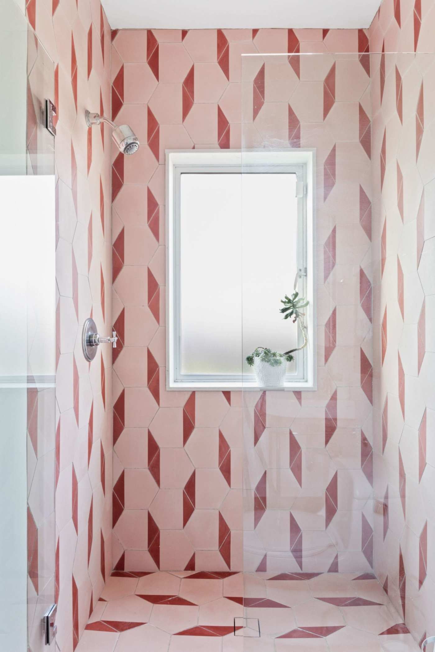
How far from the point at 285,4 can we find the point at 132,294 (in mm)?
1420

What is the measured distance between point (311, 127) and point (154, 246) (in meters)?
1.14

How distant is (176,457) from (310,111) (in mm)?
1582

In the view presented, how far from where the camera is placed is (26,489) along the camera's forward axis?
0.70 metres

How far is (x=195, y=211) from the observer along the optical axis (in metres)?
2.33

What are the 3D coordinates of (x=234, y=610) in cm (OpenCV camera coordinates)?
(7, 115, 185)

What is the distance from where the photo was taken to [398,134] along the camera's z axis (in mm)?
1177

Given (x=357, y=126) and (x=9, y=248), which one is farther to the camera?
(x=357, y=126)

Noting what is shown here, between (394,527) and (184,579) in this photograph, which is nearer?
(394,527)

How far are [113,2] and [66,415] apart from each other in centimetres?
172

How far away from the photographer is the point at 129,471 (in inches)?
85.1

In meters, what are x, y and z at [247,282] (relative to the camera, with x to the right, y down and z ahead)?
(0.08, -0.12, 1.26)

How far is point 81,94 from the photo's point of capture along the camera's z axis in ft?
5.57

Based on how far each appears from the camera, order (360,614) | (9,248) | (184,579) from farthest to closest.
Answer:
1. (184,579)
2. (360,614)
3. (9,248)

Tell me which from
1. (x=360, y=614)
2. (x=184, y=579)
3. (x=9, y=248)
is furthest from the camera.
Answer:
(x=184, y=579)

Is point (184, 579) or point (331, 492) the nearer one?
point (331, 492)

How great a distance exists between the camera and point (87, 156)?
178 cm

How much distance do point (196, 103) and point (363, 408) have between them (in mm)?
1648

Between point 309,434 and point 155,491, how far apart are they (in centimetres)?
119

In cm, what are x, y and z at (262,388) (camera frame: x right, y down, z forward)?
(12, 17, 125)

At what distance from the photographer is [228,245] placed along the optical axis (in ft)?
7.60

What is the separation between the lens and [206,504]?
7.06 feet

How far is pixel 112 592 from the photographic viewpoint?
196 centimetres
